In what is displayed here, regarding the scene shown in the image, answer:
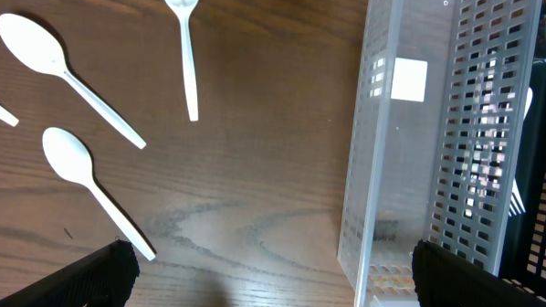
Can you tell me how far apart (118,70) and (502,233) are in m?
0.391

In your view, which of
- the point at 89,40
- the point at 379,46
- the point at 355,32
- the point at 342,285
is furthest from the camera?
the point at 342,285

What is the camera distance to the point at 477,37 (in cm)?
30.0

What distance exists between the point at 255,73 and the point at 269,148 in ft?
0.265

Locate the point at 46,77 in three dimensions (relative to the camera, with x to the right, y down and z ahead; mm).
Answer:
(-224, -75, 287)

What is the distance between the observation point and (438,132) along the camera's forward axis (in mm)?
343

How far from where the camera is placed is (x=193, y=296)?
323mm

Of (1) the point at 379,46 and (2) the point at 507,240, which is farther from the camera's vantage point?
(2) the point at 507,240

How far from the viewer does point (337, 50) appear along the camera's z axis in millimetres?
323

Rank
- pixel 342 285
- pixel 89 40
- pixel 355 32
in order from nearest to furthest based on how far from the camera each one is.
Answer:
pixel 89 40 < pixel 355 32 < pixel 342 285

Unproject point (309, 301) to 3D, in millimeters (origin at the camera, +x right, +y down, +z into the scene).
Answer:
(42, 171, 341)

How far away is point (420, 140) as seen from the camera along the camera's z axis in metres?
0.341

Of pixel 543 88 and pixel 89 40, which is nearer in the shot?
pixel 89 40

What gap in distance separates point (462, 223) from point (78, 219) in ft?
1.286

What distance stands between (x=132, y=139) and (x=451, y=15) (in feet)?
1.232

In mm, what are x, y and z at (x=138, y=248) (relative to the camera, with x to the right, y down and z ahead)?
(-142, 101, 311)

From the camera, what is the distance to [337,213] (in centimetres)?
33.7

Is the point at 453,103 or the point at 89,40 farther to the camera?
the point at 453,103

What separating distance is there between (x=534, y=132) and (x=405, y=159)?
0.157 metres

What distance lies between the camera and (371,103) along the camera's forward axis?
27.4 centimetres

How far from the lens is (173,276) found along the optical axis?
31.9 centimetres

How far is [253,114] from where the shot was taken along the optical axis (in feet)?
1.038

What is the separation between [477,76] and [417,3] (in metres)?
0.105
